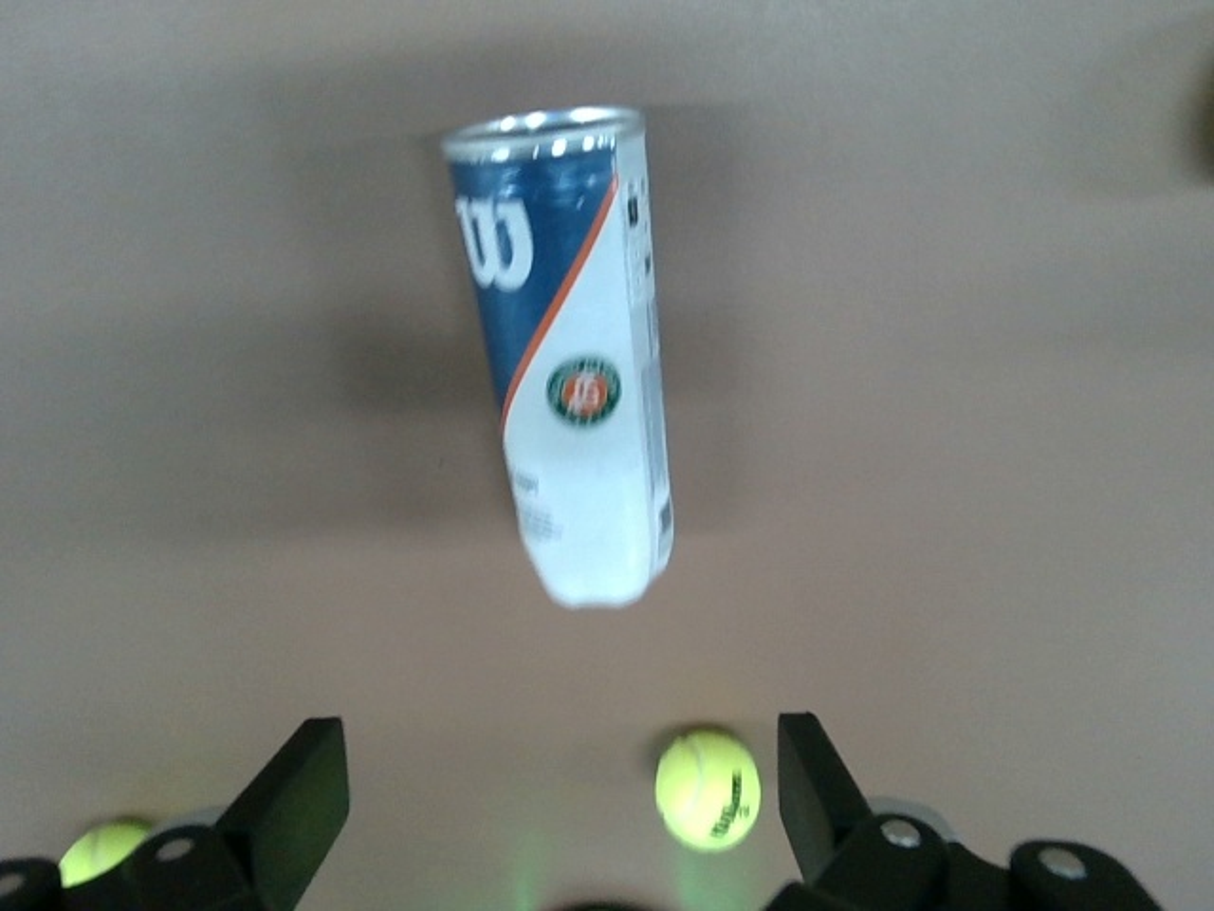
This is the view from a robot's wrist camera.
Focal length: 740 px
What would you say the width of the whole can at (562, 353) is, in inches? 2.8
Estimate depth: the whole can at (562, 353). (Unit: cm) 28.3
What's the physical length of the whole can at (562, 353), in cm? 22.2
